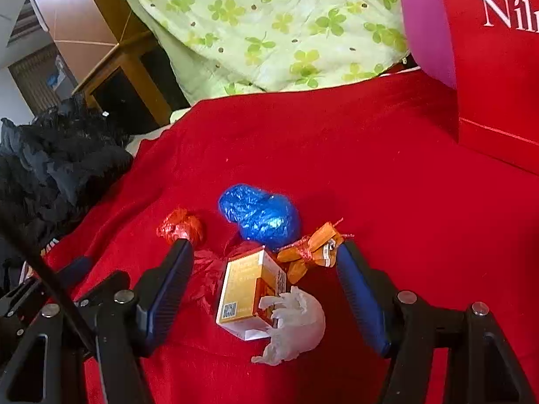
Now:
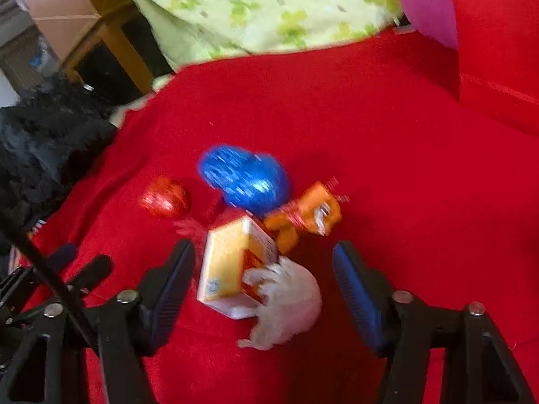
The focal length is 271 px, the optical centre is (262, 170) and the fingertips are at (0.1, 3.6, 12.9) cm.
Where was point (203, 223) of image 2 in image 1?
[219, 254]
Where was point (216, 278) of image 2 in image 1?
[231, 303]
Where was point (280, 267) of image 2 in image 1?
[290, 294]
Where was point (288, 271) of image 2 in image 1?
[297, 297]
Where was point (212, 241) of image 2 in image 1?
[227, 270]
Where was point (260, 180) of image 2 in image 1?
[273, 216]
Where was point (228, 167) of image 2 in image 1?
[244, 203]
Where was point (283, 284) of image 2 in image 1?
[292, 309]
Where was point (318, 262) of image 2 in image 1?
[324, 291]
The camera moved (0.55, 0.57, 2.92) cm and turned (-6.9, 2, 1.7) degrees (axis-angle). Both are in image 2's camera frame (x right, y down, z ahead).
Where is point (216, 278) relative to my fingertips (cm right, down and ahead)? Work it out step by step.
Same point in image 1: (231, 303)
Lens distortion: too large to triangulate
Depth by eye ≈ 20.2 cm
Right of the camera ≈ -3.6 cm
Down from the camera ≈ 8.6 cm
Offset = (right, down, depth) - fingertips = (-3.6, 8.6, 20.2) - (0.1, 3.6, 12.9) = (-3.7, 5.0, 7.3) cm
Would the fingertips close on that exact spot? no
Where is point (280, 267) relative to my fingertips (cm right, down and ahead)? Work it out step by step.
Same point in image 1: (290, 294)
Lens distortion: too large to triangulate
Depth by eye ≈ 18.1 cm
Right of the camera ≈ 1.3 cm
Down from the camera ≈ 6.8 cm
Offset = (right, down, depth) - fingertips = (1.3, 6.8, 18.1) - (0.1, 3.6, 12.9) = (1.2, 3.2, 5.2) cm
Would the fingertips close on that exact spot? no
